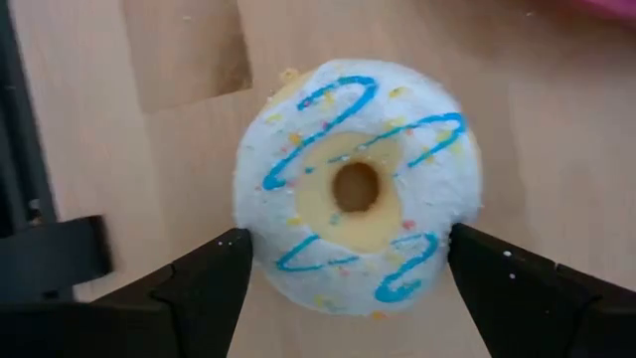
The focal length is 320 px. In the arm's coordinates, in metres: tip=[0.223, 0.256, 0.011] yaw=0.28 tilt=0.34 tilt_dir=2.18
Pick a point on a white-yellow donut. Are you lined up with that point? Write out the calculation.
White-yellow donut: at (359, 194)
Spot straight below the gripper: (350, 235)
Error right in the picture ≈ 0.003 m
Error up in the picture ≈ 0.014 m
Picture right, in the arm's axes = (cos(yaw), sin(yaw)) = (cos(0.28), sin(0.28)) = (0.961, 0.276)
Picture up, in the arm's axes = (-sin(yaw), cos(yaw)) = (-0.276, 0.961)
Move = error right · picture right + error up · picture up = 0.003 · (0.961, 0.276) + 0.014 · (-0.276, 0.961) = (-0.001, 0.014) m
Target = tip + move = (0.223, 0.256) + (-0.001, 0.014) = (0.222, 0.270) m
Length of the move = √((-0.001)² + 0.014²) = 0.014 m
Lined up (within 0.02 m)? 0.014 < 0.02, so yes
